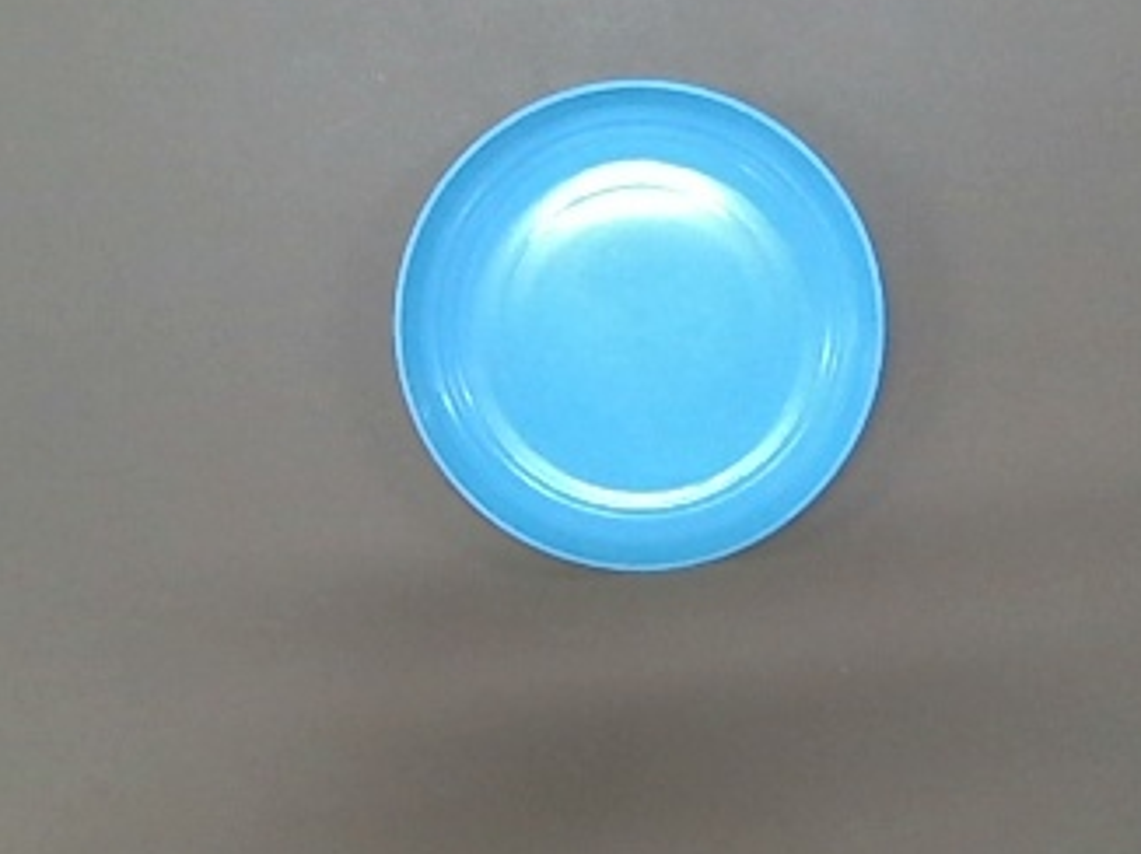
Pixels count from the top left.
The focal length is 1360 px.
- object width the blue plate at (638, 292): 19.7cm
